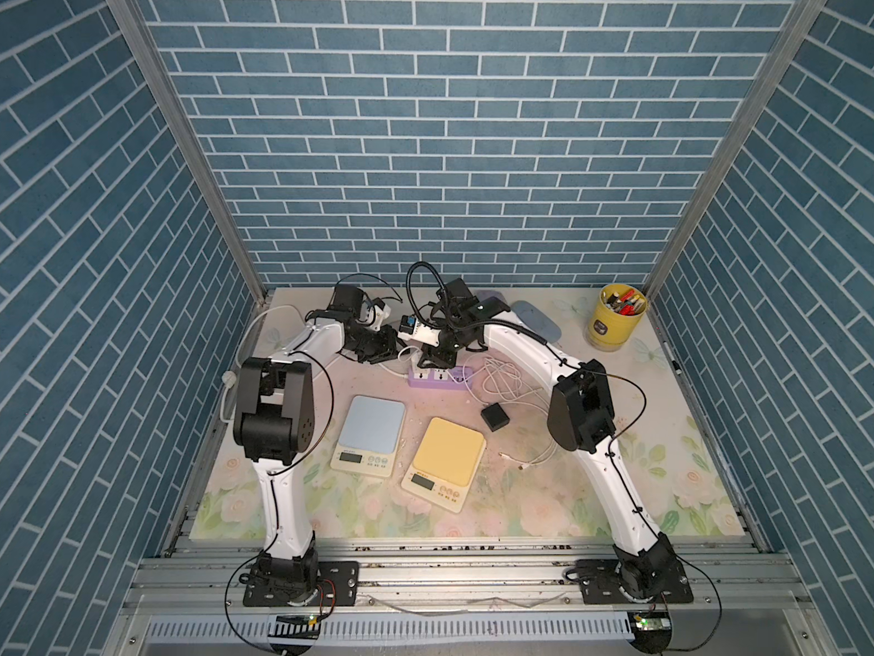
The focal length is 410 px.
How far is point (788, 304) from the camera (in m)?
0.78
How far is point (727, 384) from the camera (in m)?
0.94
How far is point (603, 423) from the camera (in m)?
0.64
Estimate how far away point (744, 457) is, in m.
0.90
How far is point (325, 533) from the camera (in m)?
0.81
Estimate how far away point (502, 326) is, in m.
0.71
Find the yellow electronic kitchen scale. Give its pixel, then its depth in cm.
(440, 472), 86.2 cm
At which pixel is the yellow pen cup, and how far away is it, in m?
(618, 313), 0.990 m
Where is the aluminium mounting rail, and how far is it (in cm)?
(465, 570), 77.8 cm
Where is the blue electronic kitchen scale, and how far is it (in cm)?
(369, 436), 90.8 cm
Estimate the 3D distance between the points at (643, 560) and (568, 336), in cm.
57.7
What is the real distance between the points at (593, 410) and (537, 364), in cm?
11.5
